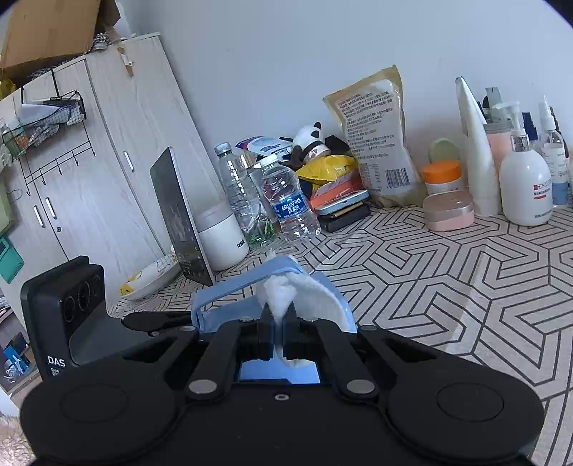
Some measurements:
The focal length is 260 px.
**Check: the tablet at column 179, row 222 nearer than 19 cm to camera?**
No

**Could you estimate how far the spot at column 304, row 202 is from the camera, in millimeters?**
437

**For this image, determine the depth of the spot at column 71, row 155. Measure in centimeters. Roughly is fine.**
72

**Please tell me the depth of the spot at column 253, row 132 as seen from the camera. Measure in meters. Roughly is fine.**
0.81

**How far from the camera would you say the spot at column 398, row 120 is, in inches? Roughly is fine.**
13

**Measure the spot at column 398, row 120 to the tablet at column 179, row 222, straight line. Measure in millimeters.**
398

